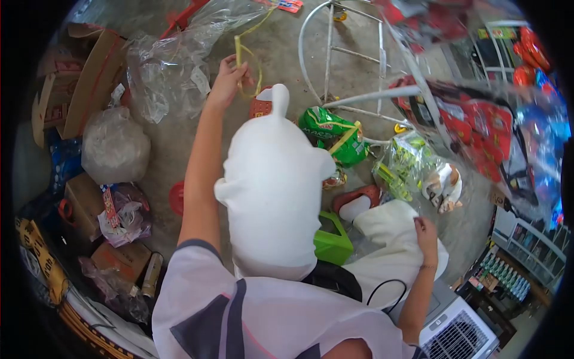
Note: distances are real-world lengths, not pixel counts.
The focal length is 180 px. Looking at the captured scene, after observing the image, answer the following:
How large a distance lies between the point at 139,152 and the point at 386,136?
962 mm

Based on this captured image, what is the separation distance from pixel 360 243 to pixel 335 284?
0.526m

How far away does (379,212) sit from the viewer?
67.4 cm

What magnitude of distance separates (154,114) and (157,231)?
0.578 m

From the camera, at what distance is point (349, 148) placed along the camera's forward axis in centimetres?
56.0

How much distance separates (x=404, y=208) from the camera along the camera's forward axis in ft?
2.102

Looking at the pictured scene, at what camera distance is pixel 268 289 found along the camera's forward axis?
0.180 m

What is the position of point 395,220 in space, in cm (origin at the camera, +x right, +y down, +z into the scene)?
(38.8, 14.5, 62.6)

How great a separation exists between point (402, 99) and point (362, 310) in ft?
1.236

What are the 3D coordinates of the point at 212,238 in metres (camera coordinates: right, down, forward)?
(-0.143, 0.094, 0.284)

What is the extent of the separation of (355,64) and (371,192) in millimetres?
539

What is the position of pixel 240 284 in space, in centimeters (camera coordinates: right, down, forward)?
(-5.7, 10.6, 16.6)

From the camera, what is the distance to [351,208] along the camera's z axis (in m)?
0.744

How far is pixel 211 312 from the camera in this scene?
121mm

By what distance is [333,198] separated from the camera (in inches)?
30.36

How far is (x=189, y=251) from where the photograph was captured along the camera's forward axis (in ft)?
0.616

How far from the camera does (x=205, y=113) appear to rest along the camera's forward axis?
322mm
